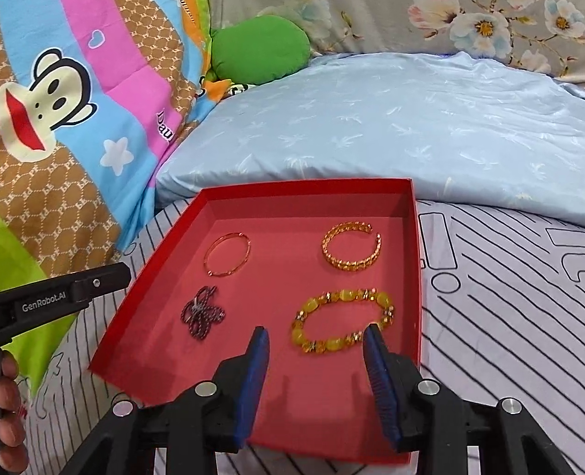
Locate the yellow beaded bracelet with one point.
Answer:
(342, 321)

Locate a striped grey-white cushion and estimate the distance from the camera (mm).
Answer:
(523, 323), 165 mm

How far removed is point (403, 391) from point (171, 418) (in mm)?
68

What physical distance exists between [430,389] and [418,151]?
0.32 metres

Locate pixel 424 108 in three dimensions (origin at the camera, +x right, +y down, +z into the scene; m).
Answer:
(0.224, -0.232, 0.428)

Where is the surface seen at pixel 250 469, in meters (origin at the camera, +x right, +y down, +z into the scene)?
(-0.032, 0.152, 0.142)

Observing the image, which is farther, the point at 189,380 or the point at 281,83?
the point at 281,83

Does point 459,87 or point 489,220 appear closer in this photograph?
point 489,220

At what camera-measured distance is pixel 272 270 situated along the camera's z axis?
0.897 feet

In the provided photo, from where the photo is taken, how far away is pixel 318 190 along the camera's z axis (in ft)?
0.96

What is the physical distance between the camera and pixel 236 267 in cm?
28.5

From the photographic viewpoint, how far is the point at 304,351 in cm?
20.1

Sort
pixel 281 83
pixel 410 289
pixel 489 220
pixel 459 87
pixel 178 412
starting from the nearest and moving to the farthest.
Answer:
pixel 178 412 → pixel 410 289 → pixel 489 220 → pixel 459 87 → pixel 281 83

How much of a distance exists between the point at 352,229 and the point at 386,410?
227 mm

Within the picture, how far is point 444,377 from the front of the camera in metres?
0.16

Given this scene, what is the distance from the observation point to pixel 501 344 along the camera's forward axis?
16.1cm

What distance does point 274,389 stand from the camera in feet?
0.60

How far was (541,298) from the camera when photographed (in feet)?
0.57

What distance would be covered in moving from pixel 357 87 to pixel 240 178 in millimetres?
395
